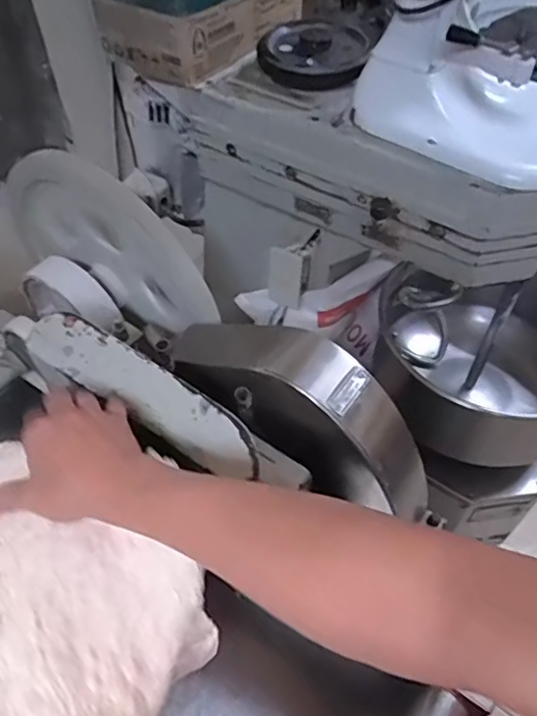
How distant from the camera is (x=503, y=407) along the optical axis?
1276mm

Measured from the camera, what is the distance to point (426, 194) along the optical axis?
0.851 m

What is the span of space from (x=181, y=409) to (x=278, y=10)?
881mm

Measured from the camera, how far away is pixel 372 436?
0.617 m

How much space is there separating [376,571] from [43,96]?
1233 millimetres

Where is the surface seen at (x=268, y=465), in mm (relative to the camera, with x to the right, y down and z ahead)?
(-1, 120, 644)

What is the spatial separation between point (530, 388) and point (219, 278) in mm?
753

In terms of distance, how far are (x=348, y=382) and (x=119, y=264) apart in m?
0.474

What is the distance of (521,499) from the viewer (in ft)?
3.982

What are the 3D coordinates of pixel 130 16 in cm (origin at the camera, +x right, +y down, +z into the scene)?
(-23.5, -58.2, 97.9)

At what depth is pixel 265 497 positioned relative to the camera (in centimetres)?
39.0

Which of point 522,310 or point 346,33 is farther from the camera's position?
point 522,310

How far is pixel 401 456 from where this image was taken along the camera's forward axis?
63.9 cm

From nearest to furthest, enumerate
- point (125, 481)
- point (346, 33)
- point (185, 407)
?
1. point (125, 481)
2. point (185, 407)
3. point (346, 33)

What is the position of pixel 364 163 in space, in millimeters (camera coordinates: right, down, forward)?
(148, -301, 887)

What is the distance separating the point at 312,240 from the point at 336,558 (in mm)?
805

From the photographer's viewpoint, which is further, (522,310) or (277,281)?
(522,310)

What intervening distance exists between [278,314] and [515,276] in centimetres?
44.6

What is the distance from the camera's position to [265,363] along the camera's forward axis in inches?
24.57

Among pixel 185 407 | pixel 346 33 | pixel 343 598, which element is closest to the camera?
pixel 343 598

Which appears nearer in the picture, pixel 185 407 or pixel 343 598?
pixel 343 598

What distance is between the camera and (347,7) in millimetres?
1720

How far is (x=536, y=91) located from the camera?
88.7 centimetres
